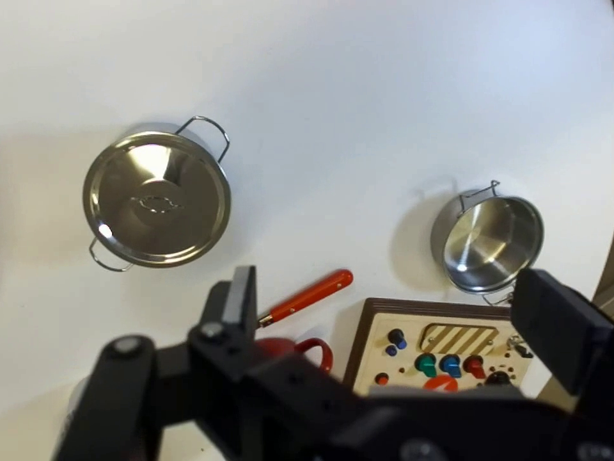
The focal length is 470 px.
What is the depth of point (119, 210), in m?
0.336
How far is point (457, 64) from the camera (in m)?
0.389
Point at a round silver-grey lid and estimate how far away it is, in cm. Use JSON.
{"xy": [157, 198], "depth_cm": 33.6}
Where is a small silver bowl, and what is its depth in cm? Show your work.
Pixel: (489, 243)
Edges: (445, 274), (525, 200)
Size in the image = sqrt((525 - 445)**2 + (274 - 200)**2) = 109 px
Physical size ~ 9.4 cm
Distance = focal length * physical size / size in the image = 470 * 9.4 / 109 = 40.5 cm
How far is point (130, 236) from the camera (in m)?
0.343
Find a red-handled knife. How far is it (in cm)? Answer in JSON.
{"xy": [310, 295], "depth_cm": 43.2}
